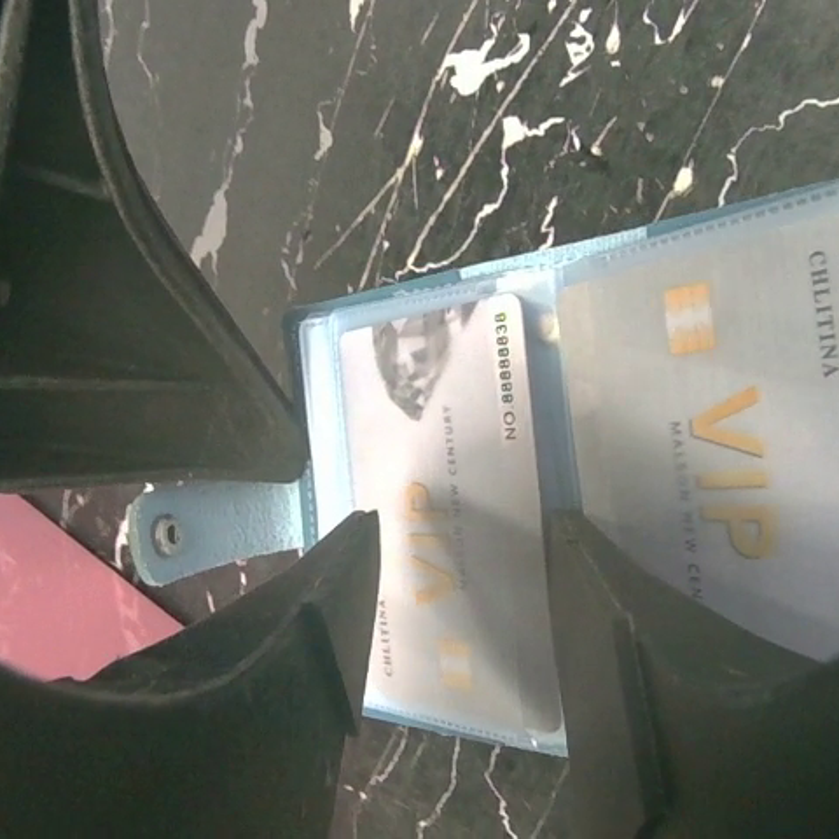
Robot, how far are your fingertips from the whitish credit card @ <443, 471>, in inches? Digits only.
0.5
